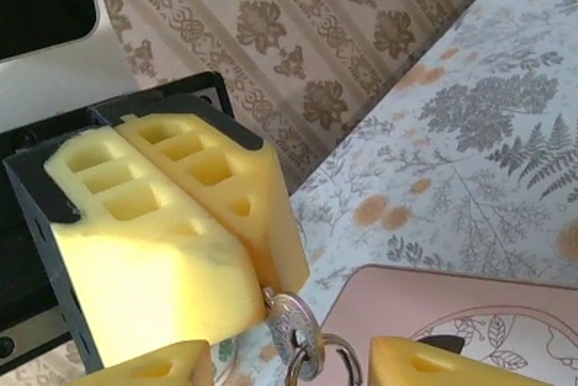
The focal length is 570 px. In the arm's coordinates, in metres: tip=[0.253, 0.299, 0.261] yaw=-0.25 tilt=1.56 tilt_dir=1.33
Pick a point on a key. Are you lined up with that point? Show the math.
Key: at (286, 321)
Where the gripper would land if lowered straight down: (293, 368)
Offset right in the image ≈ 0.002 m
Offset up in the image ≈ 0.008 m
Image right, in the arm's axes = (cos(yaw), sin(yaw)) = (cos(-0.25), sin(-0.25)) = (0.969, -0.247)
Image up, in the arm's axes = (-sin(yaw), cos(yaw)) = (0.247, 0.969)
Move = offset right · image right + offset up · image up = 0.002 · (0.969, -0.247) + 0.008 · (0.247, 0.969) = (0.004, 0.007) m
New position = tip + move = (0.253, 0.299) + (0.004, 0.007) = (0.257, 0.306) m
Length of the move = √(0.004² + 0.007²) = 0.008 m
Lined up (within 0.02 m)? 0.008 < 0.02, so yes
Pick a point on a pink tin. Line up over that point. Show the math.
Pink tin: at (513, 319)
Where the gripper would land if lowered straight down: (293, 368)
Offset right in the image ≈ 0.015 m
Offset up in the image ≈ 0.133 m
Image right, in the arm's axes = (cos(yaw), sin(yaw)) = (cos(-0.25), sin(-0.25)) = (0.969, -0.247)
Image up, in the arm's axes = (-sin(yaw), cos(yaw)) = (0.247, 0.969)
Move = offset right · image right + offset up · image up = 0.015 · (0.969, -0.247) + 0.133 · (0.247, 0.969) = (0.047, 0.125) m
New position = tip + move = (0.253, 0.299) + (0.047, 0.125) = (0.300, 0.424) m
Length of the move = √(0.047² + 0.125²) = 0.134 m
Lined up before the move (within 0.02 m)? 0.134 ≥ 0.02, so no
